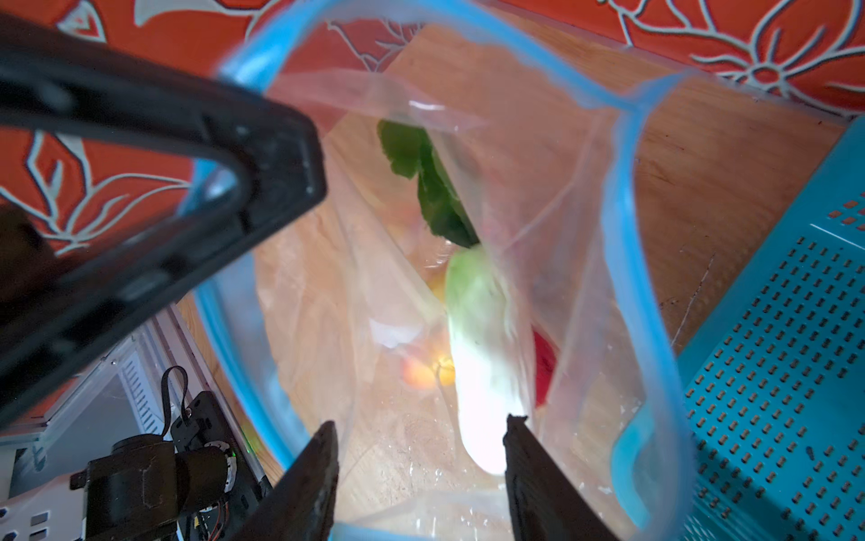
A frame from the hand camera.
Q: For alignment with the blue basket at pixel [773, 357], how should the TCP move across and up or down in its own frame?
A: right by 325 mm, down by 112 mm
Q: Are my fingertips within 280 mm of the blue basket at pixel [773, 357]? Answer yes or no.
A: no
